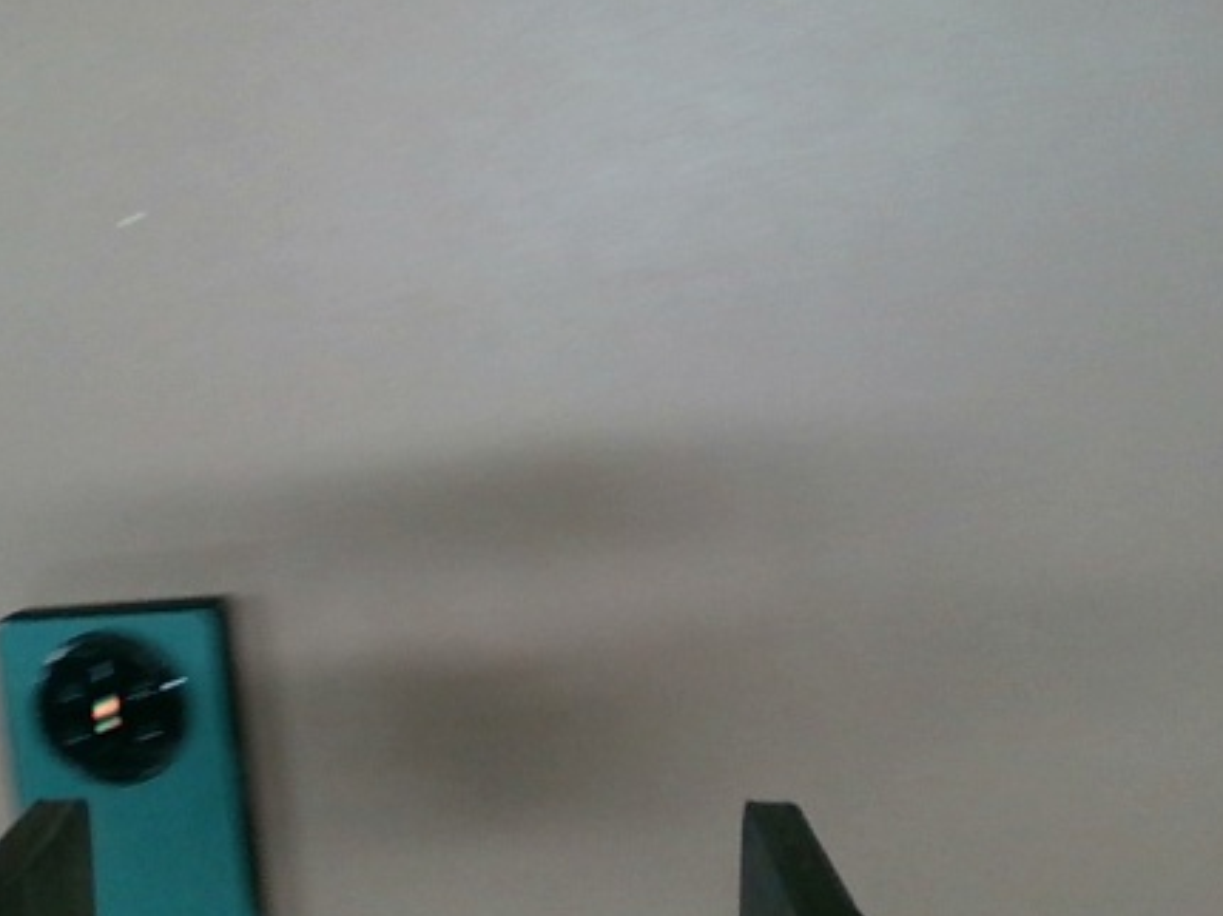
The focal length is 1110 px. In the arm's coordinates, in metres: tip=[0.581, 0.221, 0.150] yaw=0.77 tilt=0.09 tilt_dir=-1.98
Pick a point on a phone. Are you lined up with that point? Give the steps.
Phone: pixel (120, 695)
Going straight down, the gripper lands at: (499, 557)
Offset right in the image ≈ -0.110 m
Offset up in the image ≈ -0.038 m
Image right, in the arm's axes = (cos(yaw), sin(yaw)) = (cos(0.77), sin(0.77)) = (0.718, 0.696)
Image up, in the arm's axes = (-sin(yaw), cos(yaw)) = (-0.696, 0.718)
Move = offset right × image right + offset up × image up = -0.110 × (0.718, 0.696) + (-0.038) × (-0.696, 0.718) = (-0.053, -0.104) m
New position = tip + move = (0.581, 0.221) + (-0.053, -0.104) = (0.528, 0.117) m
Length of the move = √((-0.053)² + (-0.104)²) = 0.117 m
Lined up (within 0.02 m)? 0.117 ≥ 0.02, so no
